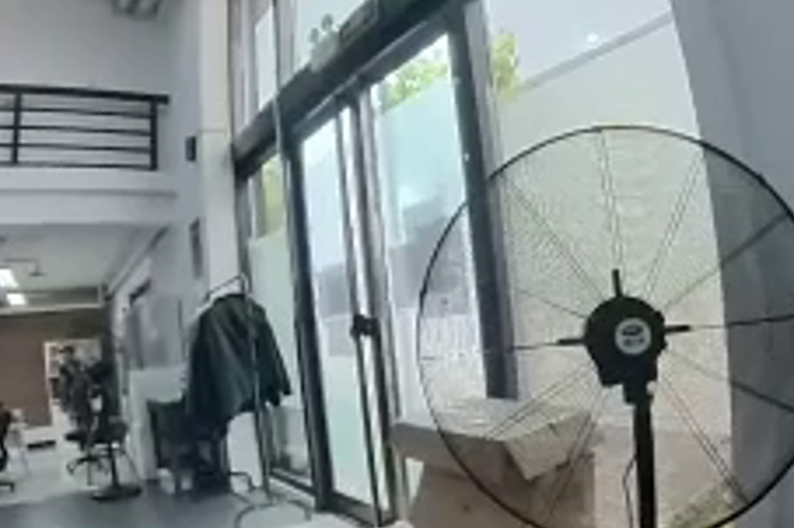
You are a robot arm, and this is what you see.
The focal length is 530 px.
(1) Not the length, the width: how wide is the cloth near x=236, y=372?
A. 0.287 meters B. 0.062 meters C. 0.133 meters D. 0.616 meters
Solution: D
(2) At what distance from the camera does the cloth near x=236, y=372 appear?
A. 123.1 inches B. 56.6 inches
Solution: A
